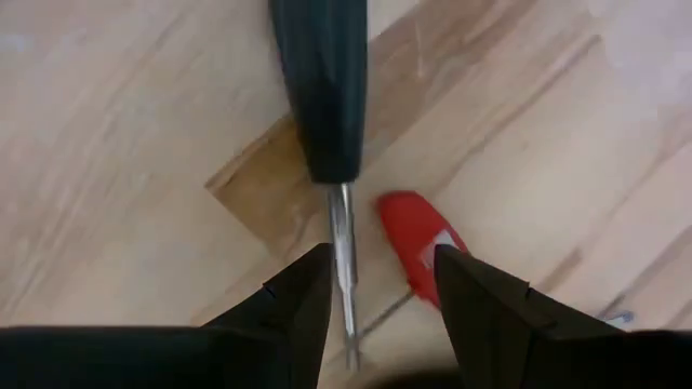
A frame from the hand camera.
* **fingertip-to-bare shaft at [343, 243] distance:** 3.0 centimetres
* **gripper tip distance to the red handle at [416, 231]:** 2.8 centimetres
